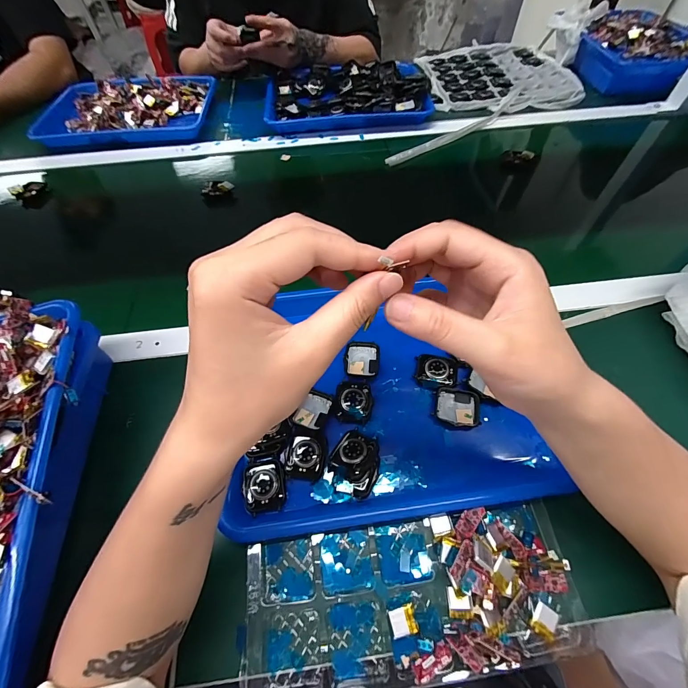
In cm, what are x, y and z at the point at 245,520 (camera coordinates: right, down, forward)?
(-8.5, 15.2, 29.3)

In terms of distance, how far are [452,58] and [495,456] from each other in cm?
95.5

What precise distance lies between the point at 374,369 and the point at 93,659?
290 mm

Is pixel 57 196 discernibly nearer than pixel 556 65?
No

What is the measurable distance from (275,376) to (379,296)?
0.193 ft

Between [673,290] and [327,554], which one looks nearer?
[327,554]

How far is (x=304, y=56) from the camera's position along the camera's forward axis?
0.753 m

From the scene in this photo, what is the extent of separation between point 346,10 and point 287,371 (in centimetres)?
108.6

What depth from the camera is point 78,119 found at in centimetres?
72.9

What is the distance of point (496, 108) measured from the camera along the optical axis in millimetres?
682

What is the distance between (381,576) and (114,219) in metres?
1.613

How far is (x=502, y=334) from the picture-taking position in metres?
0.160

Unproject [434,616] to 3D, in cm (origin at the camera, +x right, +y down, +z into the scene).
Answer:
(7.3, 22.1, 27.5)

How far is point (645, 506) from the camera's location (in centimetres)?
21.8

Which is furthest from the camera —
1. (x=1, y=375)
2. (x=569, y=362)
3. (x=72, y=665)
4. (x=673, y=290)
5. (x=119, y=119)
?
(x=119, y=119)

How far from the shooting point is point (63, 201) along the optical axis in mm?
1289

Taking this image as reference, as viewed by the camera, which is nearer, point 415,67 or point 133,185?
point 415,67

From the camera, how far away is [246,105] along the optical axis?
2.467ft

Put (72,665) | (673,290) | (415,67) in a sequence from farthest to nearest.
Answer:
(415,67), (673,290), (72,665)

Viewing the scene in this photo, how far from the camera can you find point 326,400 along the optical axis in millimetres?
351

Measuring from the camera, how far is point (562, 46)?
762mm

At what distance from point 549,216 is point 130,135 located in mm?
1773

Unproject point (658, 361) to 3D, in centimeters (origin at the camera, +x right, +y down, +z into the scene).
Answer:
(36.0, 2.0, 38.9)
